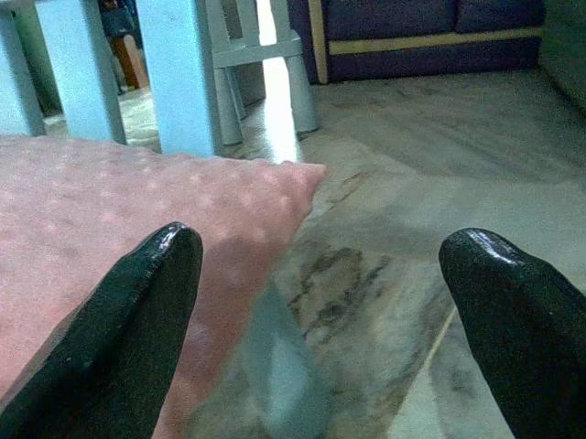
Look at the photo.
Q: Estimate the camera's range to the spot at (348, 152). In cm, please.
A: 108.7
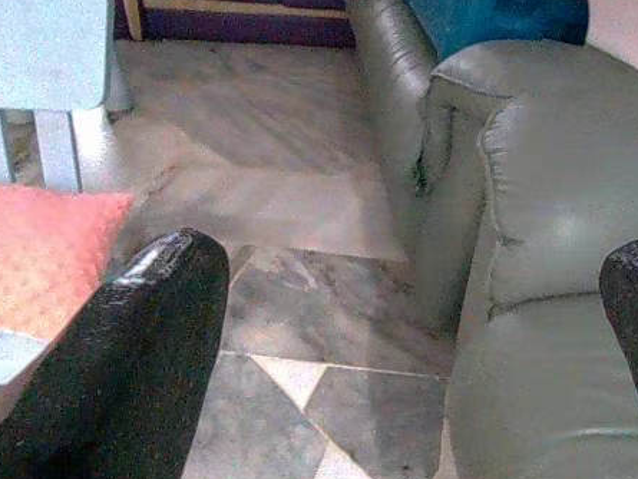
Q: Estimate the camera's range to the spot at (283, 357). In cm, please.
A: 106.6
